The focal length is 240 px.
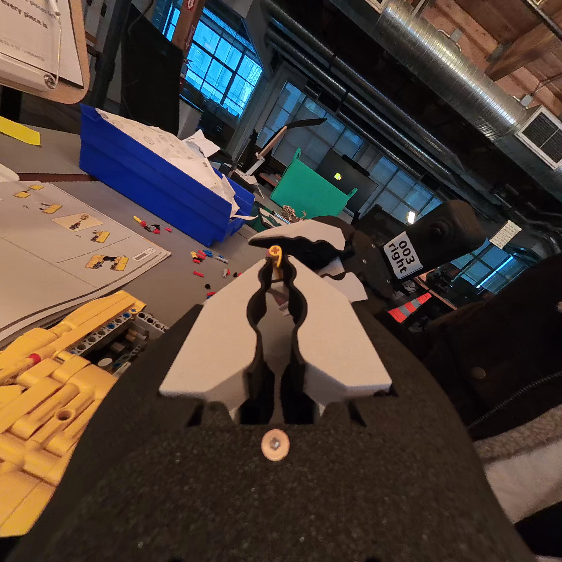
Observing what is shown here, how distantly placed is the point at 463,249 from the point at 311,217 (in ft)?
4.06

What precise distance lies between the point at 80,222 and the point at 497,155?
5810 millimetres

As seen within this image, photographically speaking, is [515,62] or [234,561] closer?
[234,561]

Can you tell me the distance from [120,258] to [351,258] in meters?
0.28

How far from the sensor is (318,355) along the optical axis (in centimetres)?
7.4

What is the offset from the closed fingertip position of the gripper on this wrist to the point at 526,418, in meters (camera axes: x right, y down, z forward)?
(0.232, 0.144, 0.070)

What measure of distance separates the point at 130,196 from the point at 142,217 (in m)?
0.06

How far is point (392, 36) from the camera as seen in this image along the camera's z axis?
2603 mm

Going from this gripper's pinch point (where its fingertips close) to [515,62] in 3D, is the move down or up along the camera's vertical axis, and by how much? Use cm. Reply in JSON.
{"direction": "up", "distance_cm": 234.0}

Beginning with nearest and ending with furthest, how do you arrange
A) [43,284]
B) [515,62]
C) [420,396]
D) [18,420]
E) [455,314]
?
[420,396] → [18,420] → [43,284] → [455,314] → [515,62]

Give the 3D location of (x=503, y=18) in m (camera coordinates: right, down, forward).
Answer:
(2.486, -2.931, 2.637)

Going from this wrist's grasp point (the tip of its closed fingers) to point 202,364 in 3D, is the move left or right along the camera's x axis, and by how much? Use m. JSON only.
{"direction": "left", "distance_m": 0.024}

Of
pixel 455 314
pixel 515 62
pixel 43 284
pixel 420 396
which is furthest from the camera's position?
pixel 515 62

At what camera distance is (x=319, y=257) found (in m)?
0.21

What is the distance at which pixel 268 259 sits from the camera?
12.8cm

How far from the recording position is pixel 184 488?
0.143ft

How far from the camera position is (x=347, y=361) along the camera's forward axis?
72mm

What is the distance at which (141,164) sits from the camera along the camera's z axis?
1.321ft

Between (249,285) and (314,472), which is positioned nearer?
(314,472)

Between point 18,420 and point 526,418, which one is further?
point 526,418

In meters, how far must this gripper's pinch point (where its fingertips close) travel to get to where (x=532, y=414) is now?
0.28

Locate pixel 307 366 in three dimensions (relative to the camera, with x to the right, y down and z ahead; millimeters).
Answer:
(8, 26, 71)

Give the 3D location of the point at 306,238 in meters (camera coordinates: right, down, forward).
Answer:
(0.018, -0.031, 0.173)

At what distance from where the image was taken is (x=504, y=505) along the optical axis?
0.22 meters

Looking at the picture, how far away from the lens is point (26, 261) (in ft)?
0.71

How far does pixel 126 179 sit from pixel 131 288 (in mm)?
259

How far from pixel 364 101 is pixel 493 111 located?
295.9cm
